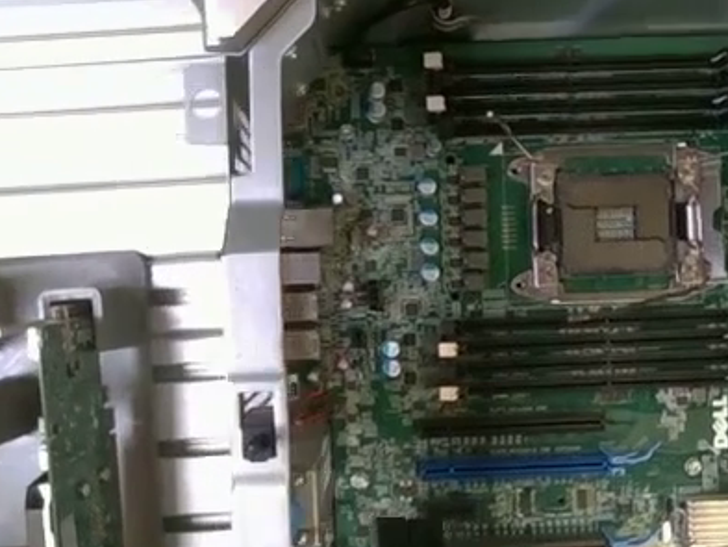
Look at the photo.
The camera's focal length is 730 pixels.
### Quick sanity check: the surface at (710, 165) more than 28 cm out from the camera? True or false?
True.

### the depth at the green motherboard located at (373, 232)? A rough figure will do.
Roughly 35 cm.

### Distance of the processor socket located at (615, 225) from the lens? A rough figure will do.
Roughly 36 cm.

### what is distance of the surface at (458, 490) to the camera
A rough figure will do.
Roughly 35 cm.

### What depth does the camera see the surface at (569, 115) at? A rough figure will do.
Roughly 36 cm.

